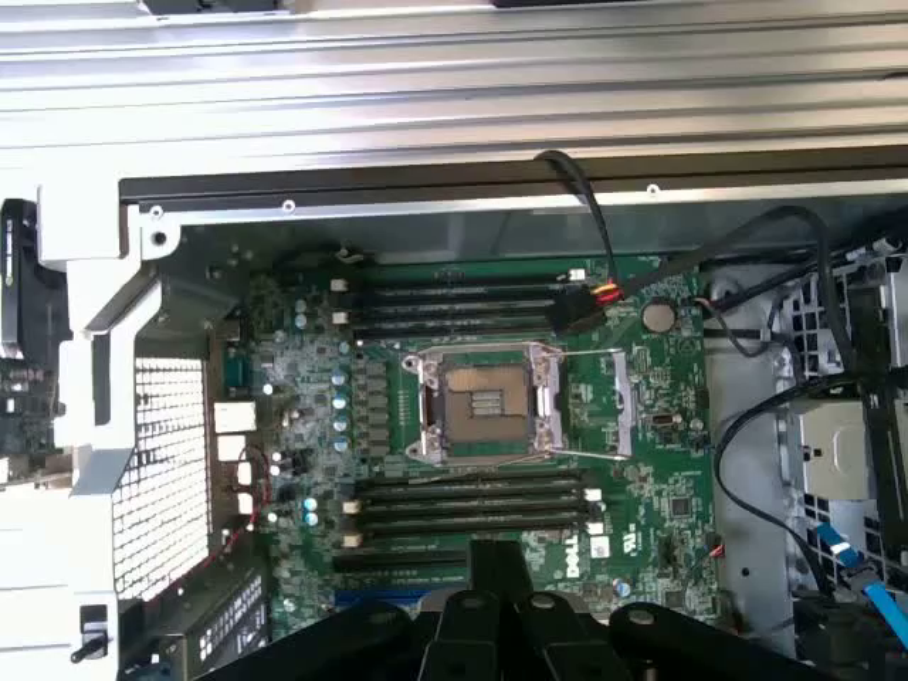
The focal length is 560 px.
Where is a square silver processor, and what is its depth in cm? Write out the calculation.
Position in the image: (487, 410)
Edges: (419, 407), (555, 401)
Size in pixels = √((555 − 419)² + (407 − 401)²) = 136 px
Physical size ≈ 8.7 cm
Distance from the camera = focal length × physical size / size in pixels = 560 × 8.7 / 136 = 35.8 cm
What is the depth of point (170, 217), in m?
0.213
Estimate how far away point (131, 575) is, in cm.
22.1
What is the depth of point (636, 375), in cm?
36.2
